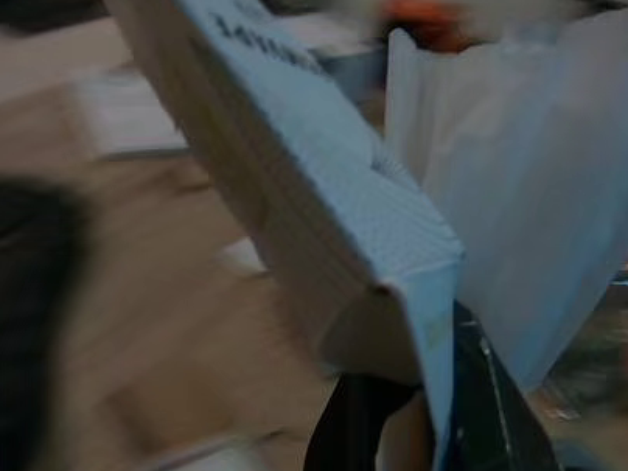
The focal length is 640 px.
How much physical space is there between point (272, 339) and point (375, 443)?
0.290 m

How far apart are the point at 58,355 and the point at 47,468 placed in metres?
0.061

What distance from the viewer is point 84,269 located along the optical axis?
37.8 centimetres

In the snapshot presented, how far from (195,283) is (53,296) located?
0.081 meters

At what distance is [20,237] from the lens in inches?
13.95

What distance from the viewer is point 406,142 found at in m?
0.125

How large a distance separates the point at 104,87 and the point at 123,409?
0.331 metres

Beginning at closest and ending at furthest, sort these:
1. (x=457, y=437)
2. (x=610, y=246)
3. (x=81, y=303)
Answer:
(x=457, y=437)
(x=610, y=246)
(x=81, y=303)

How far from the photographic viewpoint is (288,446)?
299 mm

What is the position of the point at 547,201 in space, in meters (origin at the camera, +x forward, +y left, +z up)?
(0.109, -0.042, 0.006)

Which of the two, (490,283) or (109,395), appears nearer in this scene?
(490,283)

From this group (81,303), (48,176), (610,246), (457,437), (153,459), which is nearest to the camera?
(457,437)

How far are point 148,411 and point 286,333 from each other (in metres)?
0.087

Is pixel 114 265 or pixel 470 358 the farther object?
pixel 114 265

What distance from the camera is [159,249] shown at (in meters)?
0.401

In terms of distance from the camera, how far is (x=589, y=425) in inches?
13.24

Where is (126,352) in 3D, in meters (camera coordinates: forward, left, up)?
(0.334, 0.097, -0.061)

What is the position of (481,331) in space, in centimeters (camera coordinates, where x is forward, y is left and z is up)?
(7.9, -2.1, -1.2)

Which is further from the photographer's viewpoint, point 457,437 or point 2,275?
point 2,275

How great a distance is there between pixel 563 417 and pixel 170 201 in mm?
288

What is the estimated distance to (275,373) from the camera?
335 millimetres

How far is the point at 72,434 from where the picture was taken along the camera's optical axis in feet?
0.983

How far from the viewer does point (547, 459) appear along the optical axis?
0.220ft
